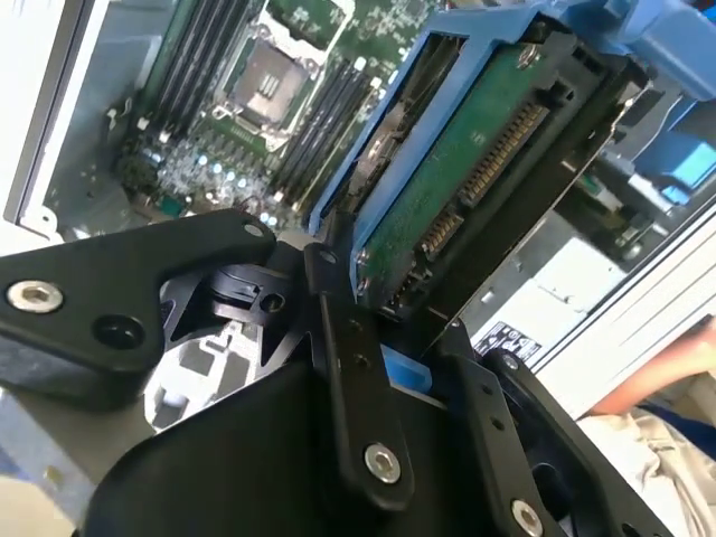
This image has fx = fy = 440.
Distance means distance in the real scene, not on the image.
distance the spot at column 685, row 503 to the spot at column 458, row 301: 35.3in
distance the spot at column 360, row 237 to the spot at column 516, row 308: 10.2in
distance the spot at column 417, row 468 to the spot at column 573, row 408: 27.3in
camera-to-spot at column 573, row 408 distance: 26.2in
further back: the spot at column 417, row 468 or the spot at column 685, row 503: the spot at column 685, row 503
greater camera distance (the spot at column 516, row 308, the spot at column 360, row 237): the spot at column 516, row 308
